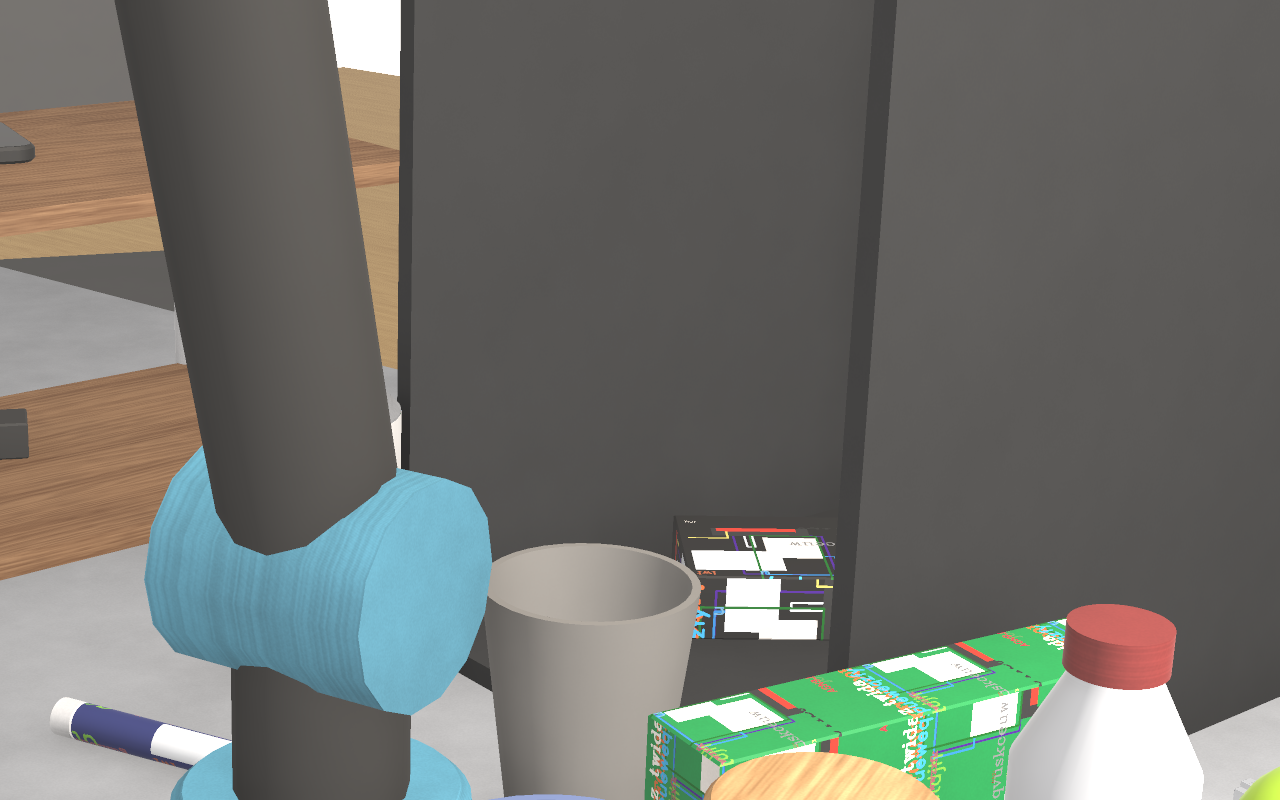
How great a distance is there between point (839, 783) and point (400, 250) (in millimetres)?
366

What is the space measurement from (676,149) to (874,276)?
11.26 inches

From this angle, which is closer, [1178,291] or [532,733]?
[532,733]

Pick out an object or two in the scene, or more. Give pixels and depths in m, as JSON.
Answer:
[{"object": "marker", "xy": [131, 733], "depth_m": 0.812}]

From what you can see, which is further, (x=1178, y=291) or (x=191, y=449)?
(x=191, y=449)

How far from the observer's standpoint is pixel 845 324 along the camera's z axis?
105.7 cm

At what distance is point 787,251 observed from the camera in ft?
3.342

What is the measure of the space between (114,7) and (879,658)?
1.938 meters

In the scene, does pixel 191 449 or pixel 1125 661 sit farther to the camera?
pixel 191 449

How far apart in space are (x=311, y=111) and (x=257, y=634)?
168 mm

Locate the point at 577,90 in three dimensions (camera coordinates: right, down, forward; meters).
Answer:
(-0.026, -0.128, 0.914)

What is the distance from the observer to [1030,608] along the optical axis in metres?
0.783

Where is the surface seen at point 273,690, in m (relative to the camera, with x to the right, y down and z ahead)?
(-0.114, 0.091, 0.690)

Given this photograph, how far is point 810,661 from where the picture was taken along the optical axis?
0.905m

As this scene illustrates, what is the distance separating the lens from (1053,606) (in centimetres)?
79.1

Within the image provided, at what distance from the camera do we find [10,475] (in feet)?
3.539

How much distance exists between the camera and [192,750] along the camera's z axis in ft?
2.629

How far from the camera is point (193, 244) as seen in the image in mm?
623
